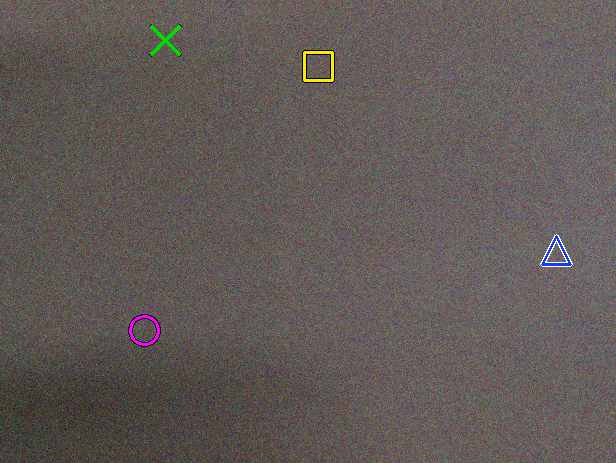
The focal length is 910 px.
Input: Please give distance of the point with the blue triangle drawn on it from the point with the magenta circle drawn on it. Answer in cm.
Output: 22.6cm
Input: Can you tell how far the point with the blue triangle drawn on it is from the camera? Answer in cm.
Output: 48.8cm
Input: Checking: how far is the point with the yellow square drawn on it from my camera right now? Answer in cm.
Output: 50.5cm
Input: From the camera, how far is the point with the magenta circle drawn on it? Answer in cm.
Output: 50.7cm
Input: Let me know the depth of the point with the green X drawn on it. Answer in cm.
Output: 51.3cm
